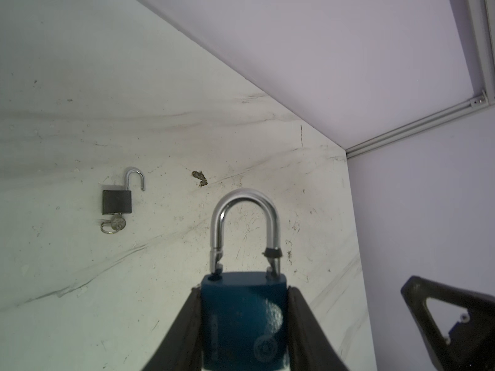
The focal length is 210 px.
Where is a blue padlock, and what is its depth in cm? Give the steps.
Location: (244, 298)
Opposite edges: (202, 280), (285, 279)
Size in pixels = √((285 - 202)² + (280 - 279)²) = 83 px
Real size ≈ 3.6 cm
Depth = focal length × real size / size in pixels = 210 × 3.6 / 83 = 9.1 cm
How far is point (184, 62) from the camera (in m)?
0.404
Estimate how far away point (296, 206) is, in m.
0.518
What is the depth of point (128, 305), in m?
0.255
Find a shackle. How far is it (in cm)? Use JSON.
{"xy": [240, 195], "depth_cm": 9.6}
